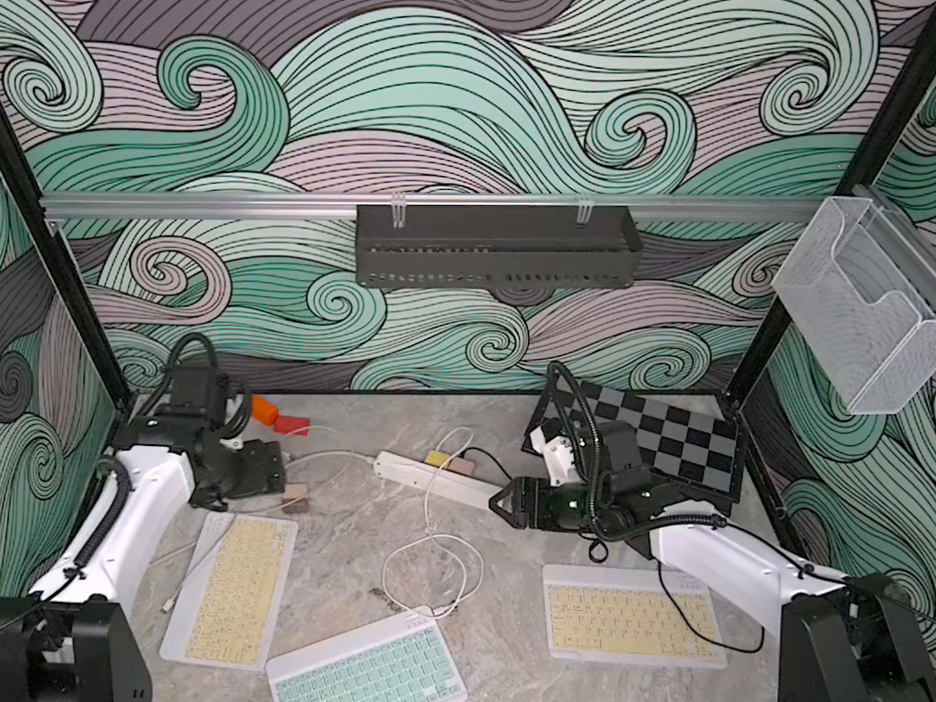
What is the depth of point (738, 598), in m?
0.558
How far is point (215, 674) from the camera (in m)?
0.894
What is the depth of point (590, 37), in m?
0.819
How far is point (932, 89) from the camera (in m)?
0.826
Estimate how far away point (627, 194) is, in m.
0.973
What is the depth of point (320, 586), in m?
0.984
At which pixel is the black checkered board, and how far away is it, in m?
(693, 446), 1.108 m
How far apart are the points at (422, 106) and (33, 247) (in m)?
0.629
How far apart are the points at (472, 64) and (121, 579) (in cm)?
75.3
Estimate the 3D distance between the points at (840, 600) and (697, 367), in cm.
83.9
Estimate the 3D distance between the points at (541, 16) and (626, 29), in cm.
10.9
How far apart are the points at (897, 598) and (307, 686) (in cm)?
67.0
